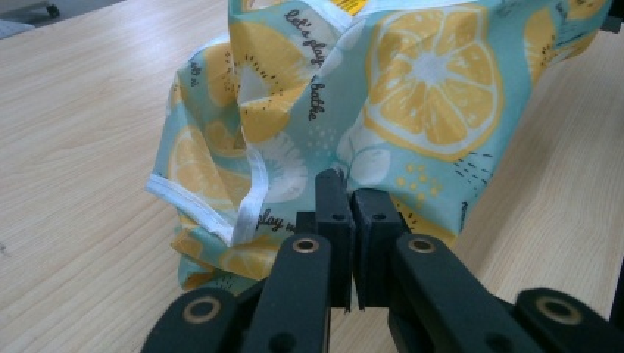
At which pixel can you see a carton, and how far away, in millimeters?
I can't find the carton in this picture.

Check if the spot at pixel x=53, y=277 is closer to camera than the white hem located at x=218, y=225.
No

